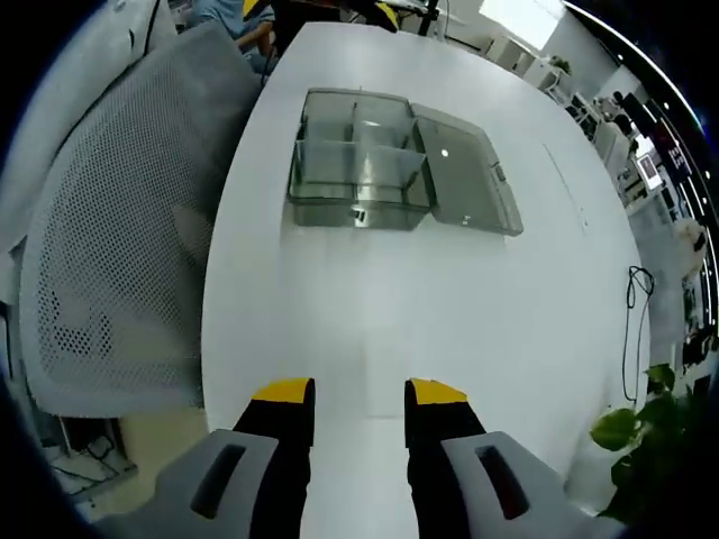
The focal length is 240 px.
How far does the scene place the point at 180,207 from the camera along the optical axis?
174 millimetres

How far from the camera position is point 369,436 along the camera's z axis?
0.162 meters

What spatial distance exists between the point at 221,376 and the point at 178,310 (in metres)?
0.067

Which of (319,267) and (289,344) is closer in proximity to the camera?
(289,344)

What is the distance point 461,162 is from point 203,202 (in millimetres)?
282

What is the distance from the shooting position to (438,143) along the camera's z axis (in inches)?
8.98

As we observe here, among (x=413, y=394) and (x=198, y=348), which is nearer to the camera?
(x=413, y=394)

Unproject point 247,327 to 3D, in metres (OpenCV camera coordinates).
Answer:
(-0.090, 0.042, 0.172)

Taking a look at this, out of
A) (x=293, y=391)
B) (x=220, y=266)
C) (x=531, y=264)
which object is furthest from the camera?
(x=531, y=264)

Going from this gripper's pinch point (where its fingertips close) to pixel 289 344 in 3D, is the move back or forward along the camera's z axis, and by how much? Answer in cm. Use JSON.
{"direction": "forward", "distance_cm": 4.9}

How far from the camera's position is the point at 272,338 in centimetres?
17.3

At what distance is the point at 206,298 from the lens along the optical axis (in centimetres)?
17.1

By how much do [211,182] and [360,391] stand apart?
257 millimetres

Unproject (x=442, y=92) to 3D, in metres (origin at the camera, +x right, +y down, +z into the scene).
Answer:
(0.148, -0.331, 0.319)

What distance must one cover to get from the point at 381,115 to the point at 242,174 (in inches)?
6.83

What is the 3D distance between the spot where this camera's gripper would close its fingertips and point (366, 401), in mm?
60

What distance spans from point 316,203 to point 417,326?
12.8 centimetres

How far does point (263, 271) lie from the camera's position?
187mm

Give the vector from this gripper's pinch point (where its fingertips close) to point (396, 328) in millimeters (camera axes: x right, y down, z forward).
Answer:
(25, -17, 66)

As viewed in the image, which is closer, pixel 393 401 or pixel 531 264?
pixel 393 401

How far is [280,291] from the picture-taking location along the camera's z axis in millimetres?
184

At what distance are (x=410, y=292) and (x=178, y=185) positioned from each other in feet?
0.821

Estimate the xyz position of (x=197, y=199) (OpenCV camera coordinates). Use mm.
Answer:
(-168, -77, 193)

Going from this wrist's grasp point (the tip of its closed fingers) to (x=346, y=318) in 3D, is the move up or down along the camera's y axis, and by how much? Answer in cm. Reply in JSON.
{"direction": "up", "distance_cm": 2.7}

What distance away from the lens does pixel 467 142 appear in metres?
0.244

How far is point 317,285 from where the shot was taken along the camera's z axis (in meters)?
0.191

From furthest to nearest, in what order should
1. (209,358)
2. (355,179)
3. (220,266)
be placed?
1. (355,179)
2. (220,266)
3. (209,358)
